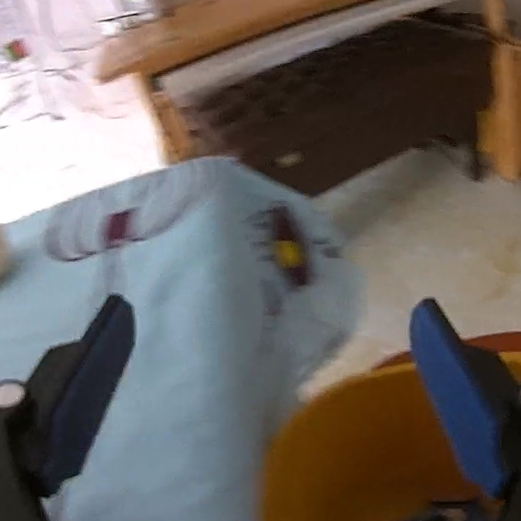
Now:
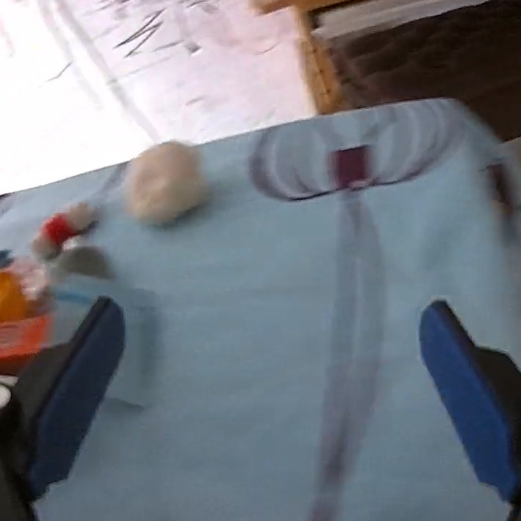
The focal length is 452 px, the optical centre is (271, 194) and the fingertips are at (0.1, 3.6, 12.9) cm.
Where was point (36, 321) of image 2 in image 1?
out of view
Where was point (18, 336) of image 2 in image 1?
out of view
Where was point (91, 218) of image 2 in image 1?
out of view
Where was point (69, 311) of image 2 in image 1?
out of view
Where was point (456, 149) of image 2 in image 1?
[202, 203]
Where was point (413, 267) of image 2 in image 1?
[143, 309]
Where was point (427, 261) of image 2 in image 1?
[152, 303]
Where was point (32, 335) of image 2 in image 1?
out of view
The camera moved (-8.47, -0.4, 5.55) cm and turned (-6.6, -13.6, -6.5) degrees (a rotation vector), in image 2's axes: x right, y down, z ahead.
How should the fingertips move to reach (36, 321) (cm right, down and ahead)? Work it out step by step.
Match in image 1: out of view, so can't triangulate
Estimated depth ≈ 21.2 cm
Right of the camera ≈ -12.6 cm
Down from the camera ≈ 6.8 cm
From the fingertips = (right, down, depth) - fingertips = (-12.6, 6.8, 21.2) - (0.1, 3.6, 12.9) = (-12.7, 3.2, 8.3) cm
Would the fingertips close on that exact spot? no
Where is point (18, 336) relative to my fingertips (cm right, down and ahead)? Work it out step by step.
Match in image 1: out of view, so can't triangulate
Estimated depth ≈ 20.3 cm
Right of the camera ≈ -13.4 cm
Down from the camera ≈ 7.5 cm
From the fingertips = (right, down, depth) - fingertips = (-13.4, 7.5, 20.3) - (0.1, 3.6, 12.9) = (-13.5, 3.9, 7.4) cm
Would the fingertips close on that exact spot? no
